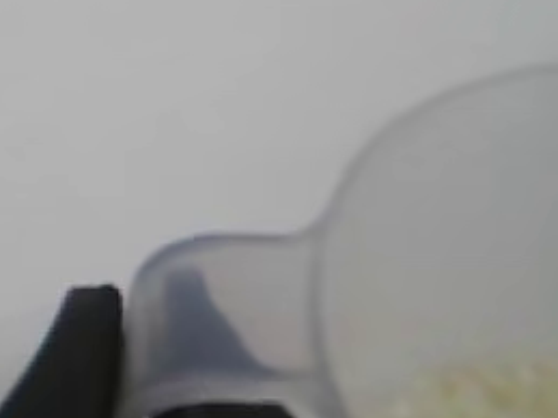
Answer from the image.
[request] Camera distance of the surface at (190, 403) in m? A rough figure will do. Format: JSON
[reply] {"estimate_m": 0.10}
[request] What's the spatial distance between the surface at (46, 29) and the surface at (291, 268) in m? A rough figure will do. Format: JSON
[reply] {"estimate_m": 0.10}
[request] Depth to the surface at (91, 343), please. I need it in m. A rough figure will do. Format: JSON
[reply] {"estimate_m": 0.10}
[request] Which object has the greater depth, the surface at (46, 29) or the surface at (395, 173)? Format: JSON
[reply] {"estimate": "surface at (46, 29)"}
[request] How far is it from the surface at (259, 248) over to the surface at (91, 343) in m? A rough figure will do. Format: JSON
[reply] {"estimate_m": 0.11}
